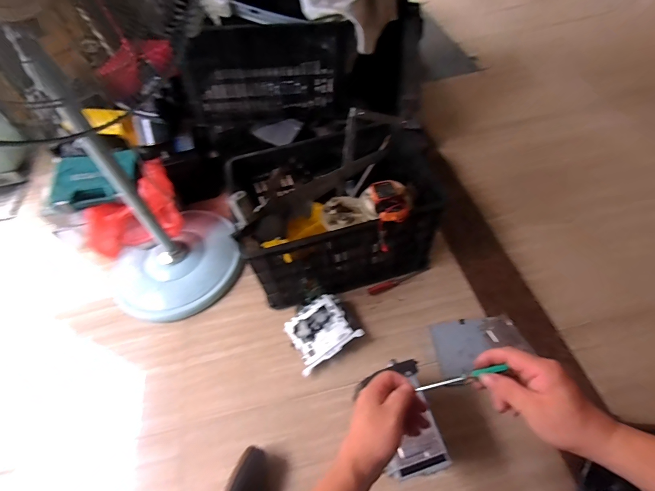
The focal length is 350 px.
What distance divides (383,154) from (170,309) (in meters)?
0.773

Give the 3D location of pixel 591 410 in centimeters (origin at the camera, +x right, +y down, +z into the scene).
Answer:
(25.6, 16.0, 33.6)

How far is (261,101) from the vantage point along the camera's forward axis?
1.069 meters

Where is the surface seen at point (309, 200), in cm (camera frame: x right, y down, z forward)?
(-4.3, -11.1, 85.5)

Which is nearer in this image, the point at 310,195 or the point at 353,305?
the point at 310,195

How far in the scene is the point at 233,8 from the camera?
1.000m

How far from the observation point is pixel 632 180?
1.221 m

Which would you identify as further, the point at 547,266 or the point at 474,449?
the point at 547,266

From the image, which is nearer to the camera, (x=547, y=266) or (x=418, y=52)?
(x=547, y=266)

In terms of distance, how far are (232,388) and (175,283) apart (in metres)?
0.377

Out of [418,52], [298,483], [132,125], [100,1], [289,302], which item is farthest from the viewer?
[418,52]

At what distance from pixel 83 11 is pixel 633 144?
1968 millimetres

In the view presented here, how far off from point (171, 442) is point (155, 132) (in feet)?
2.870

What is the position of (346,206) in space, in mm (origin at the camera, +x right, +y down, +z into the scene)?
(47, -97, 859)

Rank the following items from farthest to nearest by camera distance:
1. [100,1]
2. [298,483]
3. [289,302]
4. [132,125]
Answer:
[100,1] > [132,125] > [289,302] > [298,483]

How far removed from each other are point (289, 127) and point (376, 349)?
69.5 cm

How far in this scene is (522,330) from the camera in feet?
2.883

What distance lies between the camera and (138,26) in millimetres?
1243

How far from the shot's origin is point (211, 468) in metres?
0.762

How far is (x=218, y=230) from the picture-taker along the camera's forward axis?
1136 millimetres

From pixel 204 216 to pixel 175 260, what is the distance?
0.195m

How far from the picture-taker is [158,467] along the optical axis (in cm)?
75.3

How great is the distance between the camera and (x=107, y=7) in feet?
3.932
